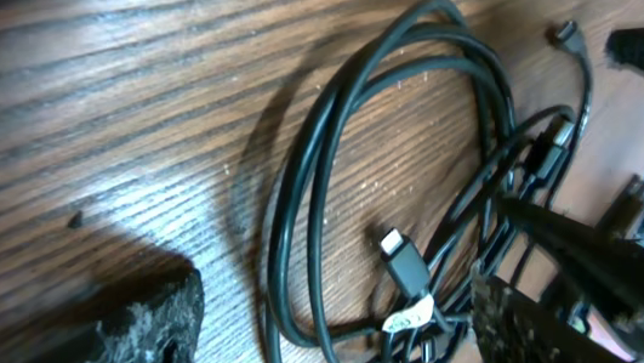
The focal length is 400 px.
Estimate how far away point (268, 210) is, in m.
0.103
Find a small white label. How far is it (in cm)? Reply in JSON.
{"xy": [414, 316], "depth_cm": 16.2}
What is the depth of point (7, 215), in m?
0.065
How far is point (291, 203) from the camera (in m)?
0.098
